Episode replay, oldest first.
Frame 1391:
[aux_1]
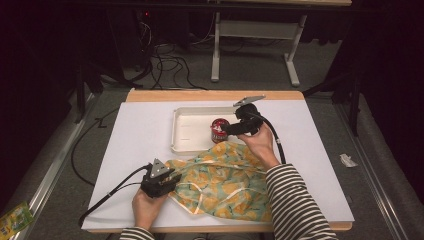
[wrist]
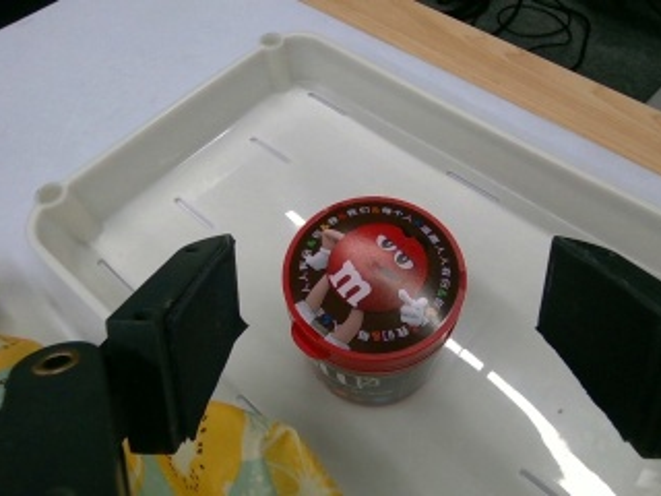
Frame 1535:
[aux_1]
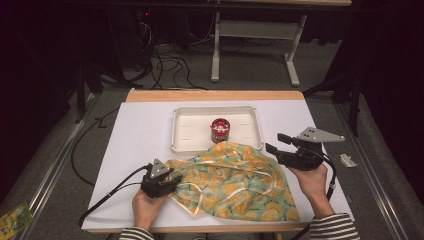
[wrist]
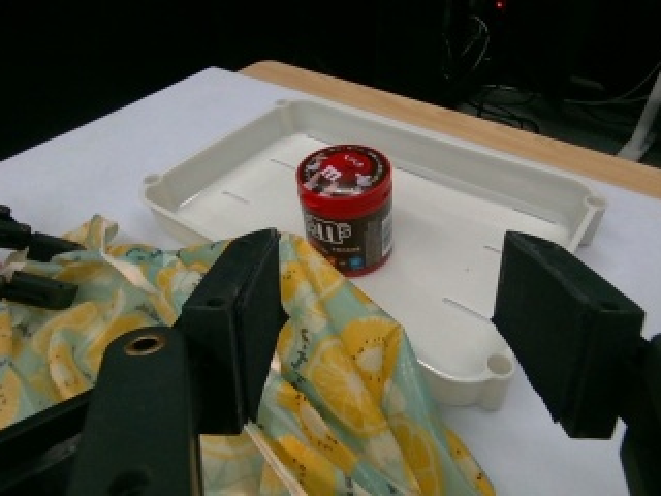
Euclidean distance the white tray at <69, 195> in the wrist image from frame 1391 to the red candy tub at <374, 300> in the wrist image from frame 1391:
18.3 cm.
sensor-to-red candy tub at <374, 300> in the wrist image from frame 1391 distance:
14.8 cm.
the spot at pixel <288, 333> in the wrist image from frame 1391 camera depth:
22.5 cm.
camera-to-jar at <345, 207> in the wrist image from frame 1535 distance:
28.3 cm.
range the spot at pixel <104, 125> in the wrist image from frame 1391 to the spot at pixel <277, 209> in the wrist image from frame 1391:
15.1 cm.
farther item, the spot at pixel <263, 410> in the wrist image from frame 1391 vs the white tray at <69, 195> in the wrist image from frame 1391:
The white tray at <69, 195> in the wrist image from frame 1391.
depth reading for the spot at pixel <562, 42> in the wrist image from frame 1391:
136.1 cm.
